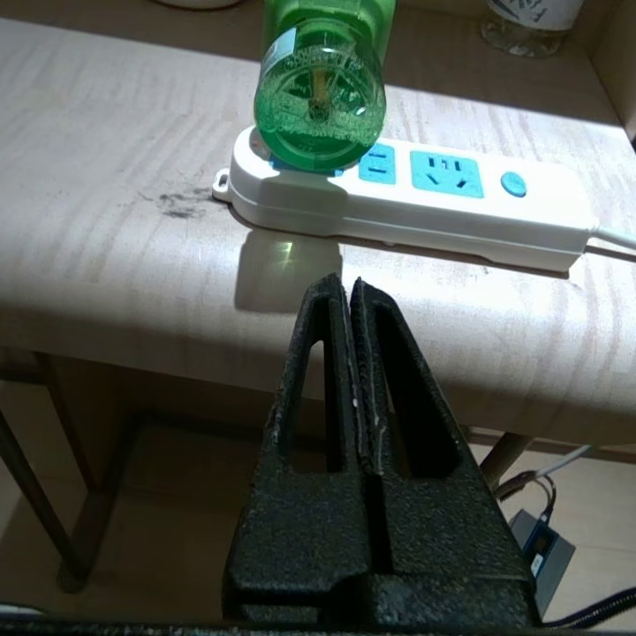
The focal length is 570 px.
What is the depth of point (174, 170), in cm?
30.9
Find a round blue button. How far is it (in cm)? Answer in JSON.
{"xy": [513, 184], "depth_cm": 27.8}
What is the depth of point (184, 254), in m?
0.274
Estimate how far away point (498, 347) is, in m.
0.265
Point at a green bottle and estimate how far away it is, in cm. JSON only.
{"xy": [321, 95], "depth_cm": 18.3}
